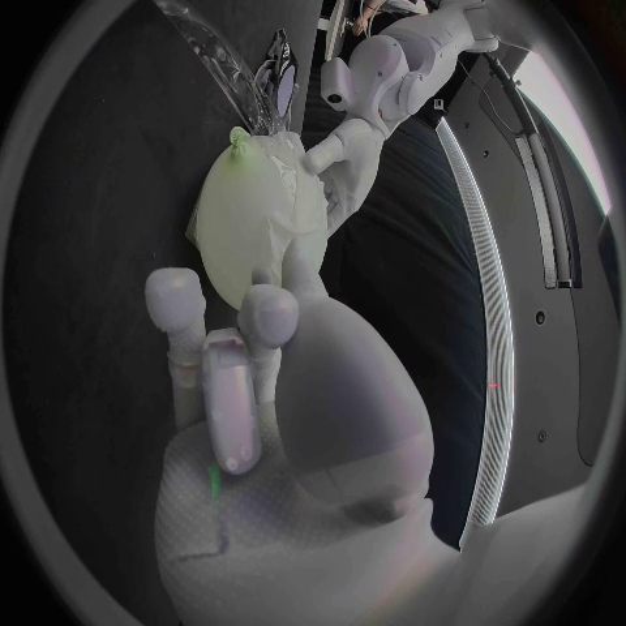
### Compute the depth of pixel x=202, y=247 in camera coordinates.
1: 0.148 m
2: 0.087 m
1

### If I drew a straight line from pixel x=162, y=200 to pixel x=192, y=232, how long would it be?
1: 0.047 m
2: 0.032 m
1

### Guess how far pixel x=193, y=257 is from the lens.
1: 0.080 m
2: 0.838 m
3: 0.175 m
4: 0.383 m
3

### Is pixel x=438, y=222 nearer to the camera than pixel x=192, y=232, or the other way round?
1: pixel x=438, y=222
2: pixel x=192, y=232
2

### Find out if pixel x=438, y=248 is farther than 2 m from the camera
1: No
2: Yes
1

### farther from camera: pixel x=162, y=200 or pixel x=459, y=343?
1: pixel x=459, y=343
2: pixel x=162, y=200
1

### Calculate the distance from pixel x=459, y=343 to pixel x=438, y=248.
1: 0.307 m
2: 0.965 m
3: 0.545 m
3

